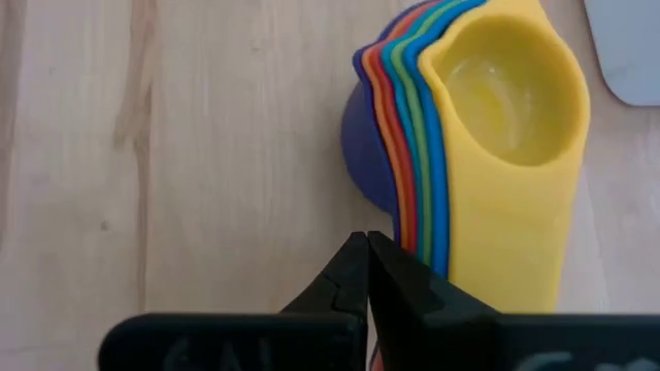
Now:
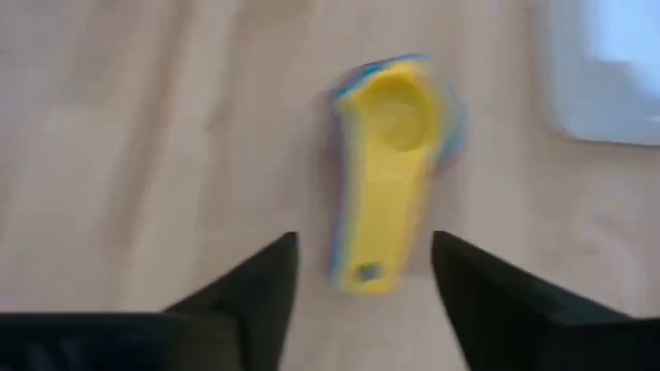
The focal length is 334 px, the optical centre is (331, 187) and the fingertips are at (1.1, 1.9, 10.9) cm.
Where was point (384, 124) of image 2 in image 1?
[466, 112]
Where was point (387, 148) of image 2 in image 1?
[495, 160]
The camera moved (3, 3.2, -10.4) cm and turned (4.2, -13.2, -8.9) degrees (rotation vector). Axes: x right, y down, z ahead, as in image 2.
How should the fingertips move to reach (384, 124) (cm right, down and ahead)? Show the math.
Match in image 1: (466, 112)
Lens distortion: small
Without the rotation = (466, 112) rotated by (-4.2, 13.2, 8.9) degrees = (574, 160)
Disparity in x = 574 - 384 = 190 px
Pixels from centre = 574 - 331 = 243 px
Depth = (focal length * move right - pixels from centre * move ahead) / disparity = (334 * 3 - 243 * (-10.4)) / 190 = (1002 - (-2527.2)) / 190 = 3529.2 / 190 = 18.6 cm
Right of the camera = (x - centre x) * depth / focal length = (384 - 331) * 18.6 / 334 = 3.0 cm
Down from the camera = (y - centre y) * depth / focal length = (124 - 187) * 18.6 / 334 = -3.5 cm
Offset = (right, down, depth) - fingertips = (3.0, -3.5, 18.6) - (1.1, 1.9, 10.9) = (1.9, -5.4, 7.7) cm
Between the fingers? no
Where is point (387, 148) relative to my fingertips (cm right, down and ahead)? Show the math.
Match in image 1: (495, 160)
Lens distortion: small
Without the rotation = (495, 160) rotated by (-4.2, 13.2, 8.9) degrees = (605, 219)
Disparity in x = 605 - 387 = 218 px
Pixels from centre = 605 - 331 = 274 px
Depth = (focal length * move right - pixels from centre * move ahead) / disparity = (334 * 3 - 274 * (-10.4)) / 218 = (1002 - (-2849.6)) / 218 = 3851.6 / 218 = 17.7 cm
Right of the camera = (x - centre x) * depth / focal length = (387 - 331) * 17.7 / 334 = 3.0 cm
Down from the camera = (y - centre y) * depth / focal length = (148 - 187) * 17.7 / 334 = -2.1 cm
Offset = (right, down, depth) - fingertips = (3.0, -2.1, 17.7) - (1.1, 1.9, 10.9) = (1.9, -4.0, 6.8) cm
Between the fingers? no
